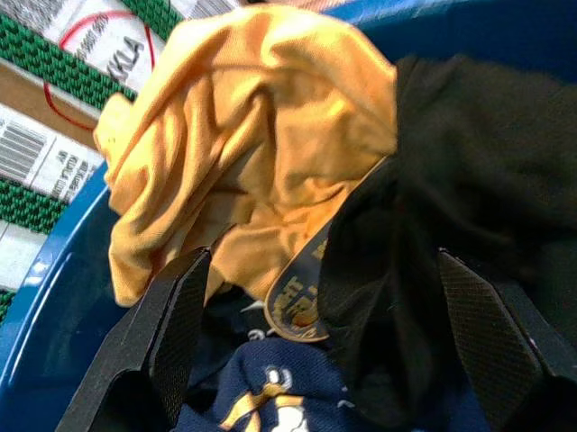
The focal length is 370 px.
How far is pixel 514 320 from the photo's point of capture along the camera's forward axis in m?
0.075

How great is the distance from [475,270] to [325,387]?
3.10 inches

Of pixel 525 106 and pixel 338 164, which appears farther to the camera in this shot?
pixel 338 164

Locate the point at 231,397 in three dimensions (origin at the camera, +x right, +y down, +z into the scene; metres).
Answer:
(-0.023, 0.075, 0.144)

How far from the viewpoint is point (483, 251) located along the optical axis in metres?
0.100

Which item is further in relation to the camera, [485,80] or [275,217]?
[275,217]

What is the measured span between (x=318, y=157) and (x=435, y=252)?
0.054m

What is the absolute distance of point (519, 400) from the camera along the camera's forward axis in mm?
70

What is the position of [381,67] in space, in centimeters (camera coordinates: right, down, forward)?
(3.0, -4.6, 11.8)

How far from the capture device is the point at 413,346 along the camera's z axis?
0.119 metres

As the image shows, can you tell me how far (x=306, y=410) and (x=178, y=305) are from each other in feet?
0.271

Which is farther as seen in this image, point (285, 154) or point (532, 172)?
point (285, 154)

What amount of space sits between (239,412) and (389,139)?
118mm

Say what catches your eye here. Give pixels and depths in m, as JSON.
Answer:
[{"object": "yellow cloth", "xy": [242, 152], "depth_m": 0.135}]

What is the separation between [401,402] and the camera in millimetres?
123

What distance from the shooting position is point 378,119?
124 millimetres

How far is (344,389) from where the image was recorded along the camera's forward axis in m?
0.139

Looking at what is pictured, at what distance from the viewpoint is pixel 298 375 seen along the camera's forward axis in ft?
0.470
